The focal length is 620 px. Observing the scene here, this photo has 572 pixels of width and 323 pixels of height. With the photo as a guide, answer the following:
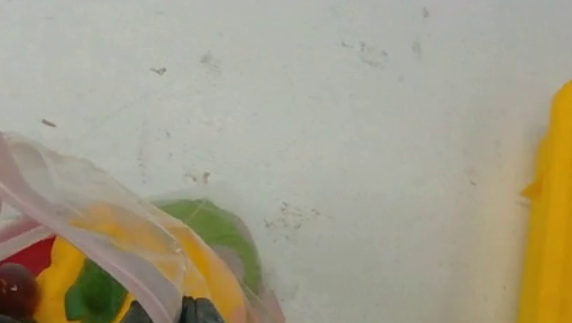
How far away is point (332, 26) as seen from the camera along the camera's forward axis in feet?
1.620

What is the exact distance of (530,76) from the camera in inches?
19.18

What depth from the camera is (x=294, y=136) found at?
453 mm

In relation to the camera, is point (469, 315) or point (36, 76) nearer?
point (469, 315)

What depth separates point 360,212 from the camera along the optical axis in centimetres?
43.4

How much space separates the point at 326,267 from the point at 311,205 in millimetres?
45

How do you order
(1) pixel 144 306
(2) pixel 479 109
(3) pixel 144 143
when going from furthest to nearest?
(2) pixel 479 109, (3) pixel 144 143, (1) pixel 144 306

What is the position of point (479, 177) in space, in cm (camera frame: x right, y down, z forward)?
(13.1, 1.2, 45.2)

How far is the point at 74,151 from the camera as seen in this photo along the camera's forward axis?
435mm

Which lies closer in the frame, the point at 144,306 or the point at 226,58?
the point at 144,306

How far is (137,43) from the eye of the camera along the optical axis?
476 mm

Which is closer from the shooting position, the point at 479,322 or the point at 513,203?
the point at 479,322

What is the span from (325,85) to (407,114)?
62 millimetres

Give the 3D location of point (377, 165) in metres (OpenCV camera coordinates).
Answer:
(0.063, 0.004, 0.449)

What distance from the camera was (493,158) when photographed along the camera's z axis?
0.458m

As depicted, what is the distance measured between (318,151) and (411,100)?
8.0 centimetres

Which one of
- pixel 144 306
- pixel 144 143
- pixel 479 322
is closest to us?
pixel 144 306

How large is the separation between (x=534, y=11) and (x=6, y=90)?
0.405m

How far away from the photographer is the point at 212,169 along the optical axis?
438 millimetres

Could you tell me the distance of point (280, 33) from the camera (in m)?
0.488

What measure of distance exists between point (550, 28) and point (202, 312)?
0.456 metres

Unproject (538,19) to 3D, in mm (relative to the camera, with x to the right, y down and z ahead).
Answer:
(186, -105, 508)

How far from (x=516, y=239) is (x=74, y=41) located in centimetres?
35.2
